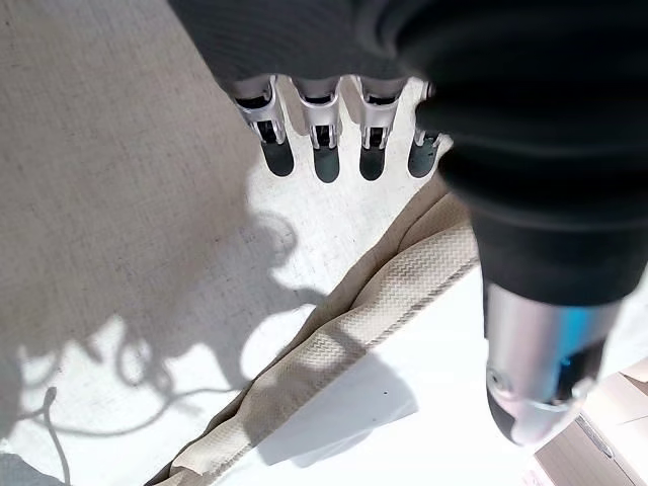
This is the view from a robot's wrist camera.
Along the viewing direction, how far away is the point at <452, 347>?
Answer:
24.1 cm.
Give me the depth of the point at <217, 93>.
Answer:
22.2 cm.
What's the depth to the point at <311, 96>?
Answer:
12.9 cm.
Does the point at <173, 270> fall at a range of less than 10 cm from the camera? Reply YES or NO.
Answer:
NO.
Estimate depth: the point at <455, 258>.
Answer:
21.1 cm.
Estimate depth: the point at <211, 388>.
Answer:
25.9 cm.
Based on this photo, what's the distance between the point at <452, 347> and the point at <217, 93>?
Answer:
25.1 cm.
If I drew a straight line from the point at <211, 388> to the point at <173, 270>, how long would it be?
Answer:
10.2 cm.
